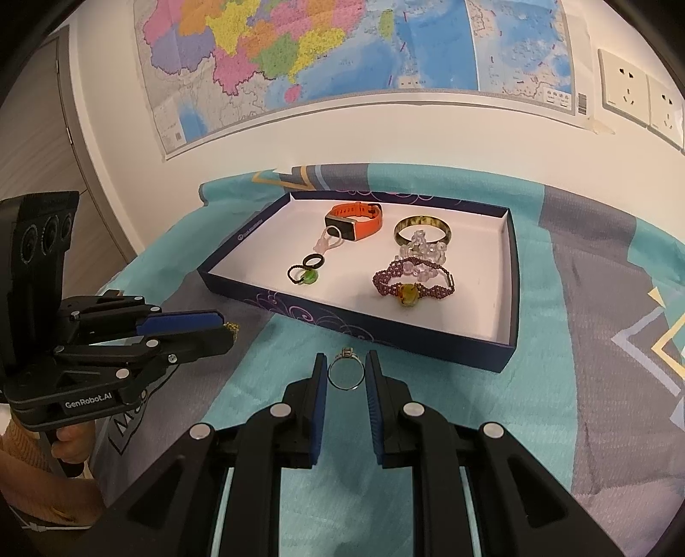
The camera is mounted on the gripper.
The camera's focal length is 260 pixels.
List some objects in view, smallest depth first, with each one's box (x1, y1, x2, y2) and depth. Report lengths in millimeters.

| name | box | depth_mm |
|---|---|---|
| shallow rectangular box | [198, 191, 519, 372] | 180 |
| purple beaded bracelet | [372, 257, 455, 306] | 201 |
| pink hair tie | [313, 225, 344, 255] | 278 |
| orange smartwatch | [325, 202, 382, 241] | 282 |

